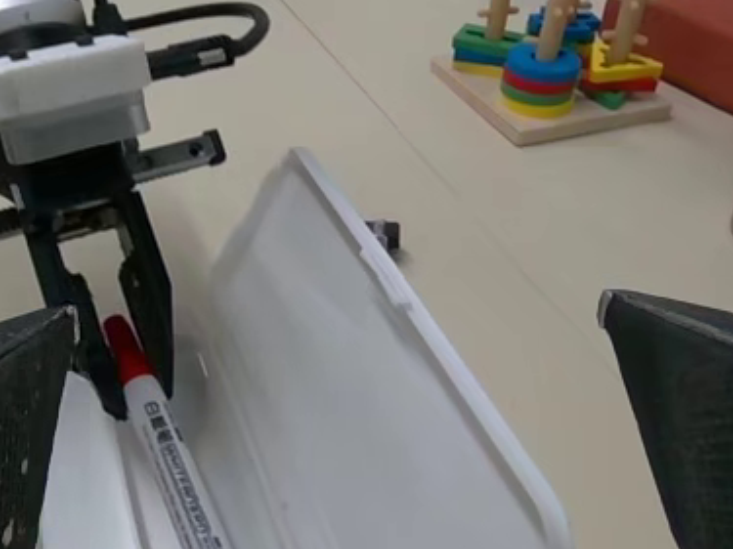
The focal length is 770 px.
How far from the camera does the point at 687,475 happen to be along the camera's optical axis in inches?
3.51

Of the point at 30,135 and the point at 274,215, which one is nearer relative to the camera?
the point at 30,135

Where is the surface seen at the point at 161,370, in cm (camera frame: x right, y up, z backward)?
(-7.8, -3.7, -28.8)

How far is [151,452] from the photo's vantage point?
268 millimetres

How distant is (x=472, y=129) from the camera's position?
0.536 meters

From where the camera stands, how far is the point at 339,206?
0.922 feet

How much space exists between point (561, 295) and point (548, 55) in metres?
0.197

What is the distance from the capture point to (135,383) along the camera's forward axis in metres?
0.280

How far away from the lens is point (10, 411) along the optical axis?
0.254ft

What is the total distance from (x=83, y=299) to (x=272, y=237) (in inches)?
3.22

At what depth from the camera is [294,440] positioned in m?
0.290

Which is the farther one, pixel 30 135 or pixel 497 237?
pixel 497 237

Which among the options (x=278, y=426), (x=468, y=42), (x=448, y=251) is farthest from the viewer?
(x=468, y=42)

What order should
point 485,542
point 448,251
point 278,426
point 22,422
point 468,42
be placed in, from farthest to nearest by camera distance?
point 468,42 → point 448,251 → point 278,426 → point 485,542 → point 22,422

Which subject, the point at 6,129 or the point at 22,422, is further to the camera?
the point at 6,129

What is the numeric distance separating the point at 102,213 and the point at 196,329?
0.088 metres

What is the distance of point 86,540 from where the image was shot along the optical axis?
10.51 inches

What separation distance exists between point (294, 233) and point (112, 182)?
0.074 meters

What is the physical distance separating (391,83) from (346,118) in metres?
0.070

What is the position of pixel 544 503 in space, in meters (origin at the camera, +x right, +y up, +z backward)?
(0.043, -0.057, -0.198)

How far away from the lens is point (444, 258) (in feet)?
1.388

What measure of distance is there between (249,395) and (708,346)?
0.822ft

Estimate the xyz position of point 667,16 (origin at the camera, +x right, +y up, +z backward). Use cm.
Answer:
(22.6, 19.6, -60.5)
